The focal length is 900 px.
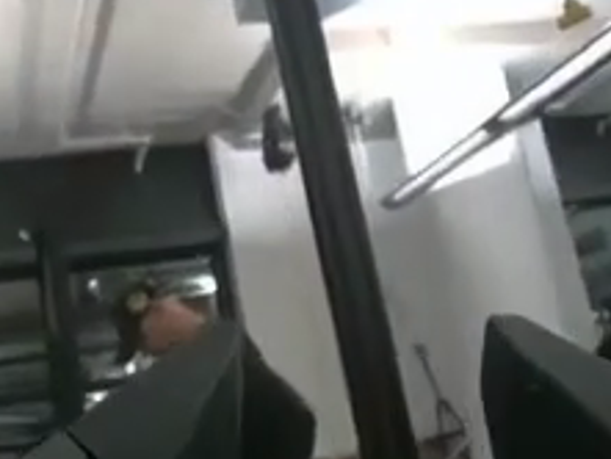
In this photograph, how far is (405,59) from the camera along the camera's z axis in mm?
4100

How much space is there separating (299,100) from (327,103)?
0.023 meters

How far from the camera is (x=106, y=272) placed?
4.389 metres

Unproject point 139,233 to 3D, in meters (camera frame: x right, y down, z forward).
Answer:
(-0.838, 0.018, 4.516)

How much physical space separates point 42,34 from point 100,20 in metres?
0.238

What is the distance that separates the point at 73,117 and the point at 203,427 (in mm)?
4345

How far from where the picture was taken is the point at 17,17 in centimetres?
334.8

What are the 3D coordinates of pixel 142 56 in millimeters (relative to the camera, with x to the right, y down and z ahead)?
(-707, -750, 3846)

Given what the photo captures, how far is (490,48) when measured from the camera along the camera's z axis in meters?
4.067

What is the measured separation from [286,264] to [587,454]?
4460mm

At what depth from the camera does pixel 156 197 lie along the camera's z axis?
4598 mm

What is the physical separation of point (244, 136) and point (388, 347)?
13.428 ft

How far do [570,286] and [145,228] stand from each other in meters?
2.201

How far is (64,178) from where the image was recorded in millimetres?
4530

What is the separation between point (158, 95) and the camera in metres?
4.223

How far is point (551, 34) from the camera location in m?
4.024

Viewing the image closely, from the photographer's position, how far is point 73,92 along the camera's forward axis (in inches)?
157.65

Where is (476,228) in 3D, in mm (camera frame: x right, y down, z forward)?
(886, -11, 4666)
